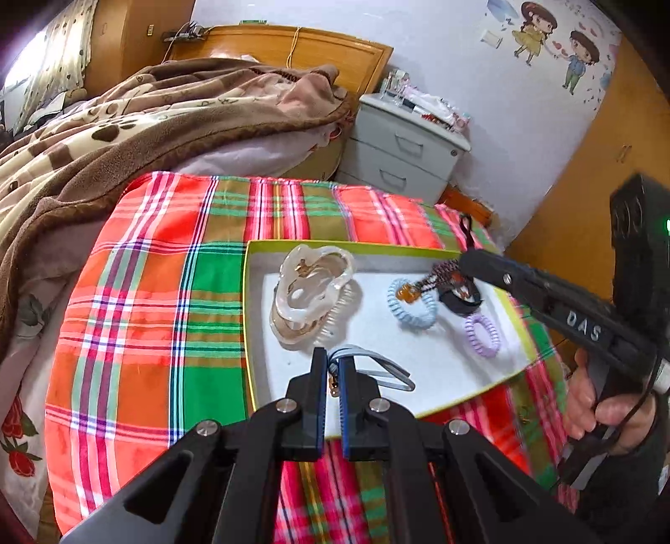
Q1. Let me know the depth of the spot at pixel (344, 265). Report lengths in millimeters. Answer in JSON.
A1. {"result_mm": 211}

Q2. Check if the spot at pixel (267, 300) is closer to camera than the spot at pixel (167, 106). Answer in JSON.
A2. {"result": true}

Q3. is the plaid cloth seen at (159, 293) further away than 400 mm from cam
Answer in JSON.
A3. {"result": false}

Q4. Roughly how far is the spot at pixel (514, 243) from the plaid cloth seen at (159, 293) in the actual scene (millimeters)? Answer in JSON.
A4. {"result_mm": 1599}

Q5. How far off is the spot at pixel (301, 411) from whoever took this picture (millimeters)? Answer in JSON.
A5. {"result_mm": 79}

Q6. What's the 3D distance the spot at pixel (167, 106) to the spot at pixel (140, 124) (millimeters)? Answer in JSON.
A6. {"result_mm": 219}

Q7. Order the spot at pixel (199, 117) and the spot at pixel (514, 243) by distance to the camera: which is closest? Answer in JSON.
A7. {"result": "spot at pixel (199, 117)"}

